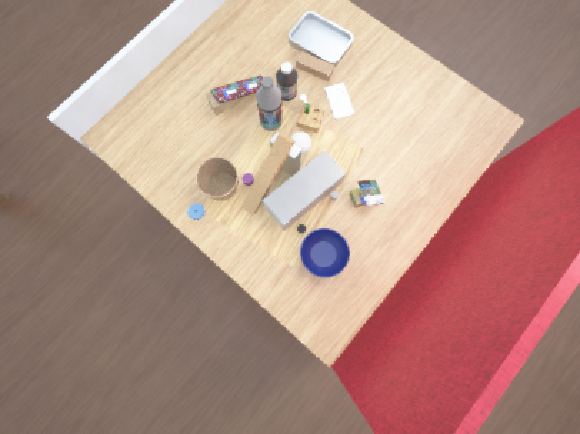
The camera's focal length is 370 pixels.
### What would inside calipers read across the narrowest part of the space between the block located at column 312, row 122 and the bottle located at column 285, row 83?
4 cm

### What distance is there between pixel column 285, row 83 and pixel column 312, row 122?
14 cm

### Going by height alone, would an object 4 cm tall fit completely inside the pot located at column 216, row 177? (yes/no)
yes

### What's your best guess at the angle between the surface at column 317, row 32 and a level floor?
1 deg

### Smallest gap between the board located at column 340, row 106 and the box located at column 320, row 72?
2 cm

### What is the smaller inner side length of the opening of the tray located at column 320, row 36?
11 cm

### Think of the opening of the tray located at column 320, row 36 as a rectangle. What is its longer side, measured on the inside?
17 cm

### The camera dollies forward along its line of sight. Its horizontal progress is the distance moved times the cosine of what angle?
78 deg

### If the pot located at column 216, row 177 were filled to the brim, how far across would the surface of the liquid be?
11 cm

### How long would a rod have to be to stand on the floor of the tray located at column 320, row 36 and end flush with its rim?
2 cm

